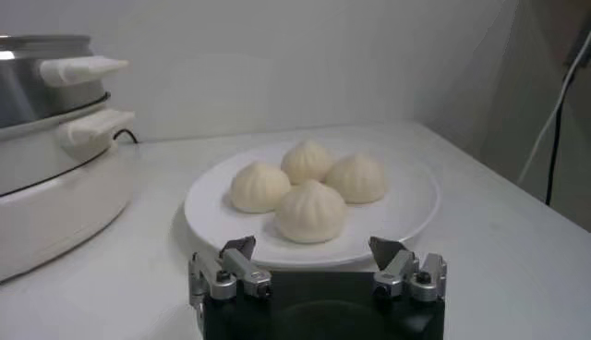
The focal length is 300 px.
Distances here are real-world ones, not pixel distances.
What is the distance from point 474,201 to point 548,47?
522mm

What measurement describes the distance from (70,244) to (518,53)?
2.866 ft

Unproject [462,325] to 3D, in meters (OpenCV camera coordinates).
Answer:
(0.127, 0.119, 0.232)

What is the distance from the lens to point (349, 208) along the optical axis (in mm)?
378

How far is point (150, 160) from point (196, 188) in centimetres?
23.9

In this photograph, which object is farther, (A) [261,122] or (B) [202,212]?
(A) [261,122]

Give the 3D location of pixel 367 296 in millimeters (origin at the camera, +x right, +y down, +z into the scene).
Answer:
(33, 61, 146)

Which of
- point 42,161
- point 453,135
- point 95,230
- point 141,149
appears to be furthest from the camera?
point 453,135

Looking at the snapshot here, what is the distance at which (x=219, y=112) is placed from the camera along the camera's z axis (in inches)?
26.55

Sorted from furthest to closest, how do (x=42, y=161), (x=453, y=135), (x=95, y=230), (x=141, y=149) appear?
(x=453, y=135) → (x=141, y=149) → (x=95, y=230) → (x=42, y=161)

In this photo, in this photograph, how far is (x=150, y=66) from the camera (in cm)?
62.8

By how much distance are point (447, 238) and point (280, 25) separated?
19.84 inches

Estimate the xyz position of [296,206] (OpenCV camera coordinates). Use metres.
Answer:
(-0.002, 0.036, 0.310)

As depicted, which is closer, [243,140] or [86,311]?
[86,311]

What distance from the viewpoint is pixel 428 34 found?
63.1 centimetres

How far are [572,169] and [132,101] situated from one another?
990 mm

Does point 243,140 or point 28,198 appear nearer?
point 28,198

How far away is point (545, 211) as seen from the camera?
1.180 feet

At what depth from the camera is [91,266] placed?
0.322 m

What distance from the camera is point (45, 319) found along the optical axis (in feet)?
0.866

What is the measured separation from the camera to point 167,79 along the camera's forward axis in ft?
2.100

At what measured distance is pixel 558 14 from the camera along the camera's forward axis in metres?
0.631

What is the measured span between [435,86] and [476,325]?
0.570 m
